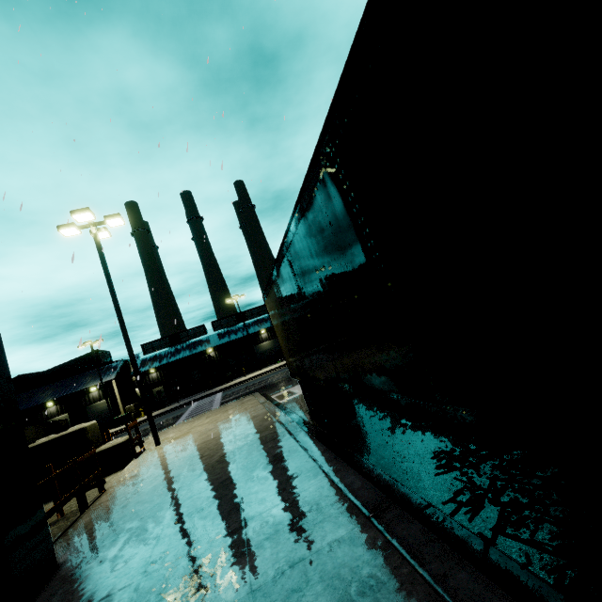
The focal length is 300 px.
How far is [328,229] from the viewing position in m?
3.51

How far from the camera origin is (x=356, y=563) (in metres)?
2.59

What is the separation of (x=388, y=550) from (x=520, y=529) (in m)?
1.19

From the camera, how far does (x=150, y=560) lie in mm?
3871

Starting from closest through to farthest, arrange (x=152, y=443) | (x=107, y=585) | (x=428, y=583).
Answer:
(x=428, y=583) < (x=107, y=585) < (x=152, y=443)

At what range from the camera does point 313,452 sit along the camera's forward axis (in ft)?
17.4

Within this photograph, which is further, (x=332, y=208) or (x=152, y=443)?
(x=152, y=443)

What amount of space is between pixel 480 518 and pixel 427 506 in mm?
515

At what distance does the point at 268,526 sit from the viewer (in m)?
3.64

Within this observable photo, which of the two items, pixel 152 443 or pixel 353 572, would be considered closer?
pixel 353 572

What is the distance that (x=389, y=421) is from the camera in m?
6.21

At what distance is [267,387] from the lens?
799 inches

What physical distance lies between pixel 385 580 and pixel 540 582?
3.49 feet

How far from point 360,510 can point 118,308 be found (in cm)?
1268

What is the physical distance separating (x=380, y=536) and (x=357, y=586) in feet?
1.71

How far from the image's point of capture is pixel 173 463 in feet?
27.4

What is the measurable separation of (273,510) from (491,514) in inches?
100.0

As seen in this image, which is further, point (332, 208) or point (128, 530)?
point (128, 530)

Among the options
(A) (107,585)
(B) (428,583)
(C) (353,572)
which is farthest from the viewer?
(A) (107,585)

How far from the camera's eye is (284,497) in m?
4.20

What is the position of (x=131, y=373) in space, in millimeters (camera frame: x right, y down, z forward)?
(-24149, 10369, 42812)

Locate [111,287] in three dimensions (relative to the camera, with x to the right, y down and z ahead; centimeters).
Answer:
(-802, -58, 1274)

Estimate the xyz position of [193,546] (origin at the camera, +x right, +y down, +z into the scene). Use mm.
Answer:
(-1370, 3116, 3828)
